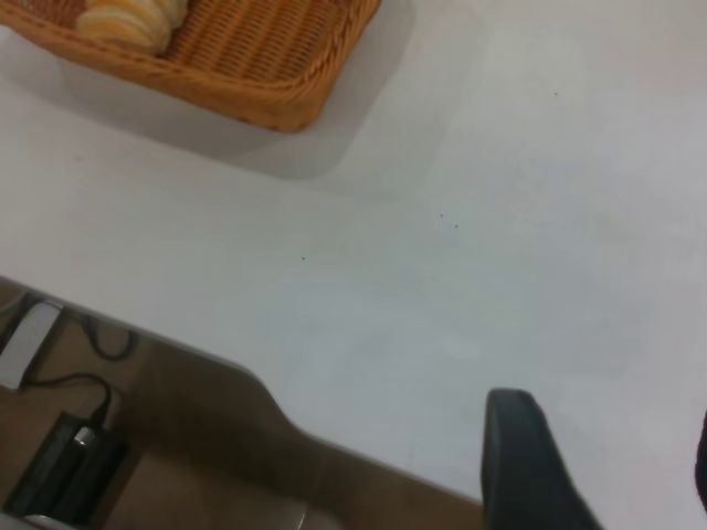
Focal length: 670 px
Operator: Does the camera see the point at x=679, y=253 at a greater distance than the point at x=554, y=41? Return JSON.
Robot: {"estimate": false}
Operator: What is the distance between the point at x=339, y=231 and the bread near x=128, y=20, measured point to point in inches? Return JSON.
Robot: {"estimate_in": 8.2}
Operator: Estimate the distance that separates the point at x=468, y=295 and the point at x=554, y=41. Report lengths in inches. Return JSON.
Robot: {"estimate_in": 9.0}
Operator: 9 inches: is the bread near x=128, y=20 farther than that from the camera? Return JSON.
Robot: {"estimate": true}
